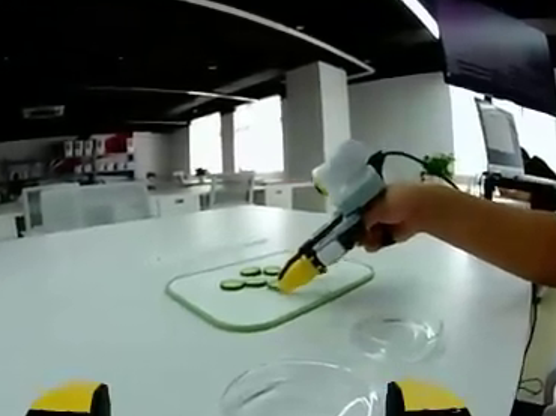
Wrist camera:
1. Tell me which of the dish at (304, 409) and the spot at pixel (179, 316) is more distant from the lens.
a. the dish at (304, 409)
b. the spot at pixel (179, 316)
b
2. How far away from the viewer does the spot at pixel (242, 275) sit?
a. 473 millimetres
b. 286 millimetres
a
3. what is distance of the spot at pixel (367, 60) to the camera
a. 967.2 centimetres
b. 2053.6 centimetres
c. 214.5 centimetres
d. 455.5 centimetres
d
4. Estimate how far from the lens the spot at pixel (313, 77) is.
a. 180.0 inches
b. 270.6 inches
a
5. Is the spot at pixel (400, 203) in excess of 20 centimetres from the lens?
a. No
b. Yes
b
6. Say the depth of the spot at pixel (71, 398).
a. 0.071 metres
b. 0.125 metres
a
